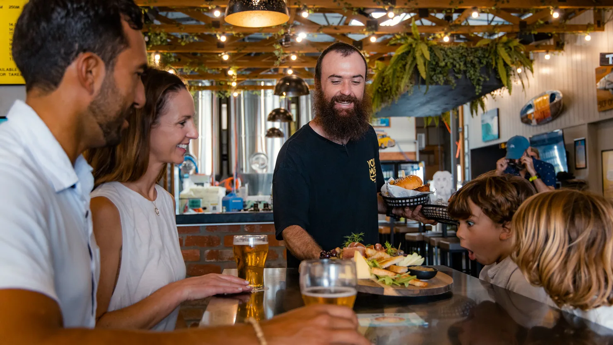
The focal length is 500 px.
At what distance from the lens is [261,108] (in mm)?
12797

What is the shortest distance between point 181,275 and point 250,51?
702 centimetres

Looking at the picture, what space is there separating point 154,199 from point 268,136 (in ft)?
29.1

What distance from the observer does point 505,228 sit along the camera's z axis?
6.78 ft

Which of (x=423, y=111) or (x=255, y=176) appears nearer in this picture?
(x=423, y=111)

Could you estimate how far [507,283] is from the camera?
1797 millimetres

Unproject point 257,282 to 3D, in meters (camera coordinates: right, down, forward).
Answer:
(-0.15, 0.34, 1.56)

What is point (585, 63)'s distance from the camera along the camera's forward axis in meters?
7.16

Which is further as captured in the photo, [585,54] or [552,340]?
[585,54]

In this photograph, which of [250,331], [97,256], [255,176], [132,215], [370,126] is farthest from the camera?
[255,176]

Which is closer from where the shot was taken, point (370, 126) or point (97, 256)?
point (97, 256)

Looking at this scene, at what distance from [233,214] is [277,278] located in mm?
2732

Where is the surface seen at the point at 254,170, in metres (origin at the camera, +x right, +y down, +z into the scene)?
(-1.33, -0.04, 12.69)

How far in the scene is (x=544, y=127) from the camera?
8.31 metres

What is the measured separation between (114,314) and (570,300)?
115cm

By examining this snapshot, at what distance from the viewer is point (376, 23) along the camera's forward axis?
6.88 metres

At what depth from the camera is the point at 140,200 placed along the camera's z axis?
159cm

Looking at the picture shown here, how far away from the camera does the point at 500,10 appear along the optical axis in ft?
24.2

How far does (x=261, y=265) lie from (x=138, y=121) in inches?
23.5

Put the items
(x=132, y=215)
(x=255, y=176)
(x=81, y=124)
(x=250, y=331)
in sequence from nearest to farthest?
1. (x=250, y=331)
2. (x=81, y=124)
3. (x=132, y=215)
4. (x=255, y=176)

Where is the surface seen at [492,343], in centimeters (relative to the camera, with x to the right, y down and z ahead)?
(35, 32, 93)

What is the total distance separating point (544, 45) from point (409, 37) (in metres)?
3.84

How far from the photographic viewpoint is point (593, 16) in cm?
693
